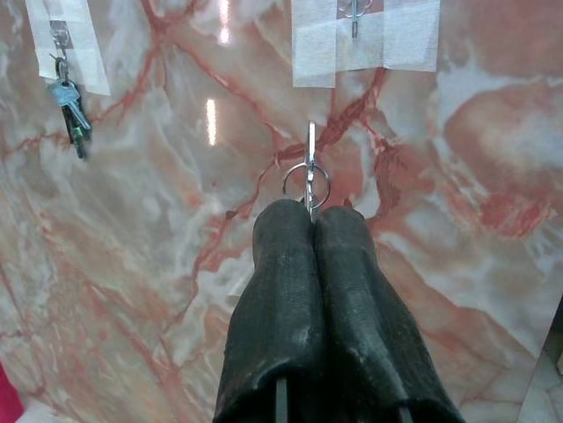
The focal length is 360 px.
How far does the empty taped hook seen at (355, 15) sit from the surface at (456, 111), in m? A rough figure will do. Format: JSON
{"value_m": 0.09}
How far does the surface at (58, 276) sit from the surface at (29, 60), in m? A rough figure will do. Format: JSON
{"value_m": 0.29}
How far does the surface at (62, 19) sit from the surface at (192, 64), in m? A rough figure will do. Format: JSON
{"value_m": 0.15}
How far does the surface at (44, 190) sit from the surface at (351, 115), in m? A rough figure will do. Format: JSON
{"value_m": 0.40}
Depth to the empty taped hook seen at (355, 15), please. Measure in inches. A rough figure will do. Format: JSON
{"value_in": 9}
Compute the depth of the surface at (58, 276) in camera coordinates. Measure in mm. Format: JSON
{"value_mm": 512}
